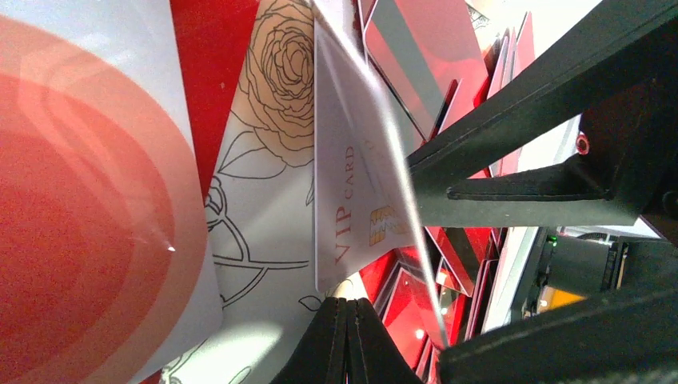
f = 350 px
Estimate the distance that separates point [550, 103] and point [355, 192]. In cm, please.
~5 cm
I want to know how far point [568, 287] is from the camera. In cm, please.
~37 cm
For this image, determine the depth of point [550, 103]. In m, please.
~0.07 m
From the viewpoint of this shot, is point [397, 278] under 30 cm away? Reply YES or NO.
YES
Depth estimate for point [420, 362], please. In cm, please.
~15 cm
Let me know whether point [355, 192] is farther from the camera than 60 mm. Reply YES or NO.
YES
